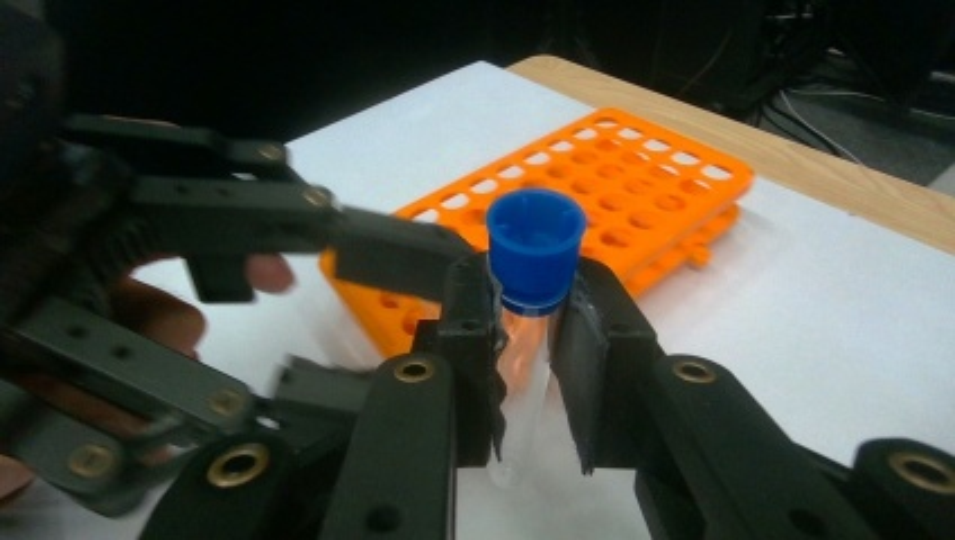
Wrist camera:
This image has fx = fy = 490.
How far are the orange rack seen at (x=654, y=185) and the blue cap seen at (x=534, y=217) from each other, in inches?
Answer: 9.6
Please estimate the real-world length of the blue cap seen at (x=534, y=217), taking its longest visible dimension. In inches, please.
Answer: 0.8
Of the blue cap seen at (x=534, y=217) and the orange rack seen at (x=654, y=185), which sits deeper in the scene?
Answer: orange rack
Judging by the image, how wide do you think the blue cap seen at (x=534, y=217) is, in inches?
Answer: 0.5
